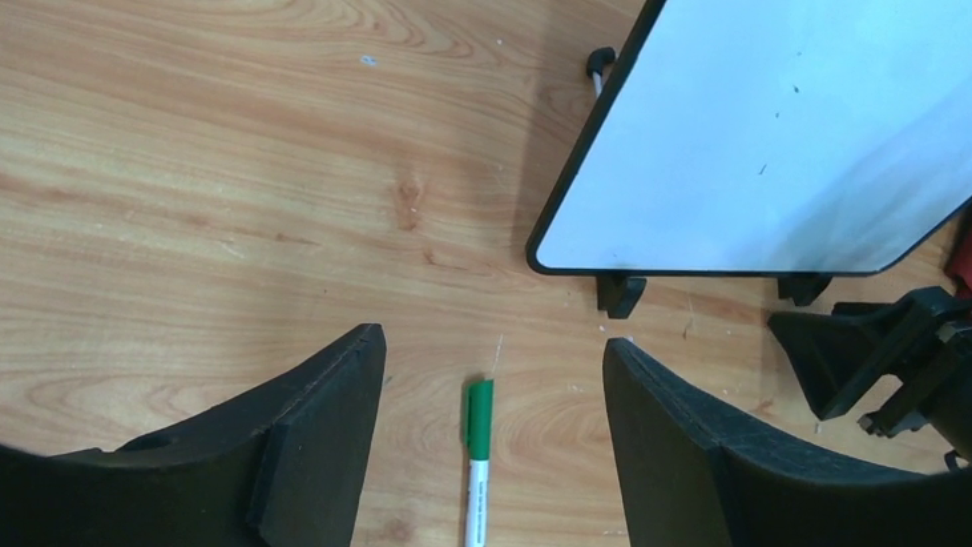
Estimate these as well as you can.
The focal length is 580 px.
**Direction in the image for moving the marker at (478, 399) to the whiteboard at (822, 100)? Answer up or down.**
up

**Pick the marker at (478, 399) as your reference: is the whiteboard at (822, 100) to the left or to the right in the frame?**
right

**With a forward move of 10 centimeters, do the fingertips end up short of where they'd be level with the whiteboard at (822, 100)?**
Yes

